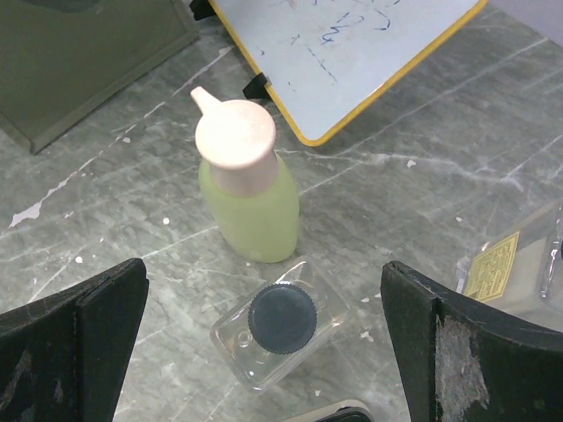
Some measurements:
Query: Which is closest to the camera between the spot at pixel [196, 396] and the spot at pixel [533, 421]?
Result: spot at pixel [533, 421]
Query: Please report the distance between the lens and the spot at pixel [360, 298]. In centimeters, please. Leave out the unit.
Result: 37.7
Query: distance from camera to the spot at pixel [432, 181], in centimeters? Leave out the unit.
Result: 42.0
Query: Estimate depth: the spot at pixel [313, 282]. In centimeters, please. Leave out the unit.
Result: 22.0
Query: Estimate the camera's range to the spot at pixel [398, 327]. In centimeters, please. Leave out the unit.
Result: 13.1
Query: What's the z-distance of the spot at pixel [420, 407] from the camera, in centimeters? Leave out the unit.
Result: 11.0
